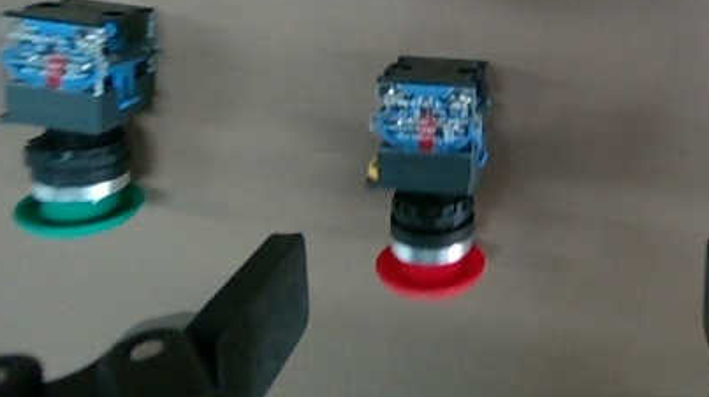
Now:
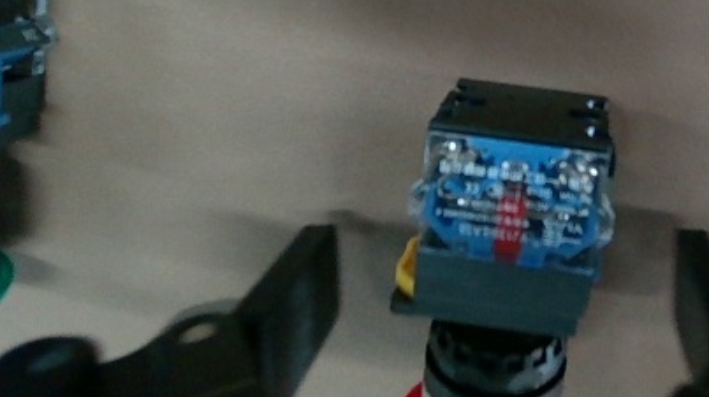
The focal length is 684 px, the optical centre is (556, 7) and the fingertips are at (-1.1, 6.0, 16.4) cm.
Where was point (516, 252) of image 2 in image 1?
[431, 147]
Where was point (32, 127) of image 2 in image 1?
[147, 105]
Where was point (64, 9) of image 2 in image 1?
[163, 32]
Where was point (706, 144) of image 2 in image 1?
[548, 84]
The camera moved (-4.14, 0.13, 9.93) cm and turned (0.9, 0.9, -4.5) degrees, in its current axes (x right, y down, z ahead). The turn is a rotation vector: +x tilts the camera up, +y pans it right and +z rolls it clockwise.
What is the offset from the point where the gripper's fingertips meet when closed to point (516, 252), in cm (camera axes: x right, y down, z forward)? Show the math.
In image 1: (431, 147)
Lens distortion: small
With the camera's turn undone = (431, 147) rotated by (-0.9, -0.9, 4.5) degrees = (408, 148)
Disparity in x = 408 − 516 = -108 px
Pixels from centre = 408 − 556 = -148 px
Depth = (focal length × move right − pixels from centre × move ahead) ÷ disparity = (684 × (-4.14) − (-148) × 9.93) ÷ (-108) = (-2831.76 − (-1469.64)) ÷ (-108) = -1362.12 ÷ (-108) = 12.6 cm
Right of the camera = (x − centre x) × depth ÷ focal length = (516 − 556) × 12.6 ÷ 684 = -0.7 cm
Down from the camera = (y − centre y) × depth ÷ focal length = (252 − 7) × 12.6 ÷ 684 = 4.5 cm
From the fingertips = (right, down, depth) − fingertips = (-0.7, 4.5, 12.6) − (-1.1, 6.0, 16.4) = (0.4, -1.5, -3.8) cm
Would closing now pinch that exact spot? no
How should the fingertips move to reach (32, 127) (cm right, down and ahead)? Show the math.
In image 1: (147, 105)
Lens distortion: small
With the camera's turn undone = (147, 105) rotated by (-0.9, -0.9, 4.5) degrees = (124, 84)
Disparity in x = 124 − 32 = 92 px
Pixels from centre = 124 − 556 = -432 px
Depth = (focal length × move right − pixels from centre × move ahead) ÷ disparity = (684 × (-4.14) − (-432) × 9.93) ÷ 92 = (-2831.76 − (-4289.76)) ÷ 92 = 1458 ÷ 92 = 15.8 cm
Right of the camera ≈ -12.3 cm
Down from the camera ≈ 2.8 cm
From the fingertips = (right, down, depth) − fingertips = (-12.3, 2.8, 15.8) − (-1.1, 6.0, 16.4) = (-11.2, -3.2, -0.6) cm
Would closing now pinch that exact spot? no
